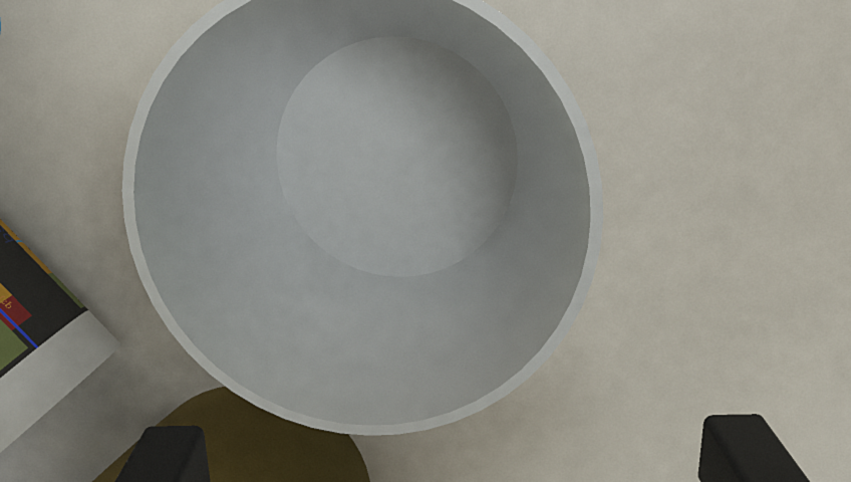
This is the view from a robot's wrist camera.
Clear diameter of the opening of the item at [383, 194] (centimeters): 10.4 centimeters
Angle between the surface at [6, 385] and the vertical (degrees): 47 deg
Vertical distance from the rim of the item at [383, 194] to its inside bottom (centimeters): 6.7 centimeters
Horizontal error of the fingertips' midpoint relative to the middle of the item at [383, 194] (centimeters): 4.8 centimeters
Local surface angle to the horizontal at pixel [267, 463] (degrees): 85 deg
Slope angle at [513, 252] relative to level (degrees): 69 deg
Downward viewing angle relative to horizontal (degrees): 72 deg
